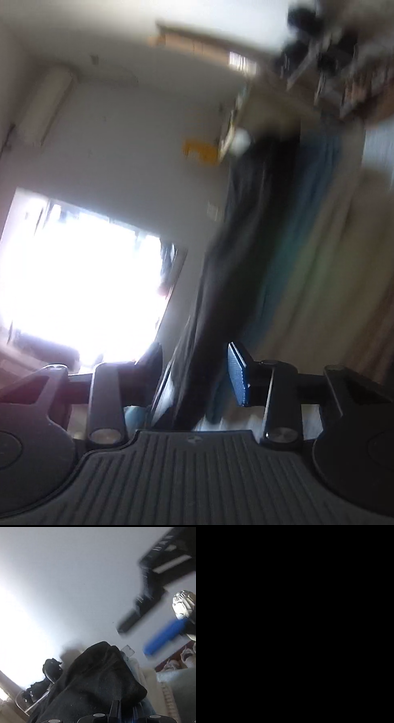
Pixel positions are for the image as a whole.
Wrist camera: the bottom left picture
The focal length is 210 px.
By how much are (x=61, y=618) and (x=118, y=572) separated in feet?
1.700

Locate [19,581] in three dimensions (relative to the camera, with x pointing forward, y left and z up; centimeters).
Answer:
(146.1, 59.1, 33.9)

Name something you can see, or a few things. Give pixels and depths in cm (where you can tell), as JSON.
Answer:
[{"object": "white carved post", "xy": [183, 604], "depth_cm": 41.2}, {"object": "black garment", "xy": [98, 679]}]

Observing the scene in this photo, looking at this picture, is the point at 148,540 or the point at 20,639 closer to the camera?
the point at 148,540

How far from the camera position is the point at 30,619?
4.991 ft

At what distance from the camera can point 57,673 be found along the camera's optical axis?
1417 millimetres

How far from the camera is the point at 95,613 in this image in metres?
1.466

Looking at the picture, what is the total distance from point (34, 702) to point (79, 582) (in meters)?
0.918

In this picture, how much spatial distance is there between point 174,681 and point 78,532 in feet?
4.101

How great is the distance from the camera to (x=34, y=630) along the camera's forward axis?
5.044 ft

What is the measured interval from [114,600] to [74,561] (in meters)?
0.395

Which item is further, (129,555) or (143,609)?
(129,555)

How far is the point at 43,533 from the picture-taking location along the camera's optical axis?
135.8 centimetres

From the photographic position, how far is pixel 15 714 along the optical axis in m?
1.612

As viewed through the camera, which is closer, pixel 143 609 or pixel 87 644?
pixel 143 609

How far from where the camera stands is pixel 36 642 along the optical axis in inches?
61.33

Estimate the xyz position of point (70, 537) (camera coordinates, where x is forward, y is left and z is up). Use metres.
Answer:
(1.353, 0.202, 0.617)

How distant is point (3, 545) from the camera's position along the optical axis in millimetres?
1403
